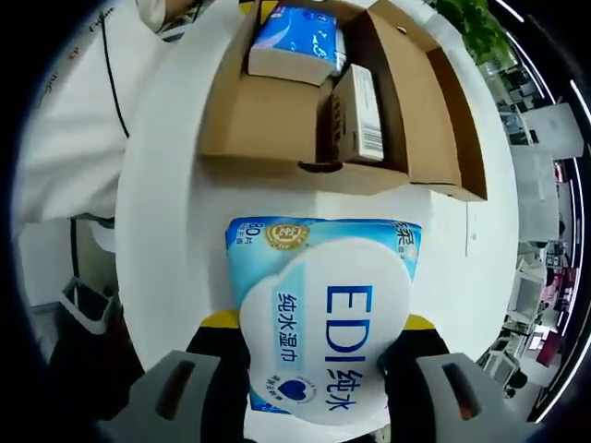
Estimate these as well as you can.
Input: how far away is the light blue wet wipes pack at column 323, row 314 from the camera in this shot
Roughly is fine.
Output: 7 cm.
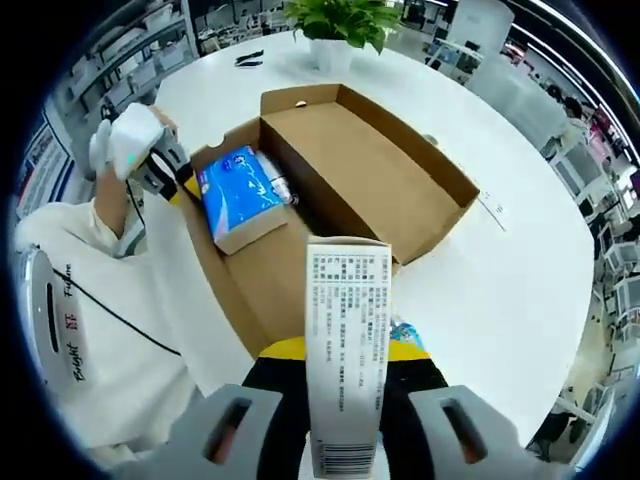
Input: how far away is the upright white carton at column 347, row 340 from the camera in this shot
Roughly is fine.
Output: 6 cm.
